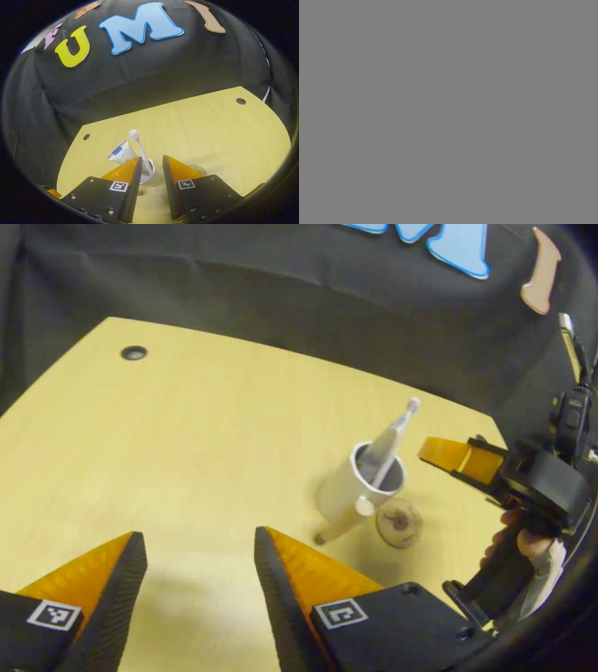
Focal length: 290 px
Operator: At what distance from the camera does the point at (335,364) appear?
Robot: Maybe 82.7cm.
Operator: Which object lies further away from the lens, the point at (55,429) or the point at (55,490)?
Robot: The point at (55,429) is farther.
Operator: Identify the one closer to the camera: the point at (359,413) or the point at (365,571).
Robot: The point at (365,571).
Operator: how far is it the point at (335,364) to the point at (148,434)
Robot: Around 59.1cm, point to point.
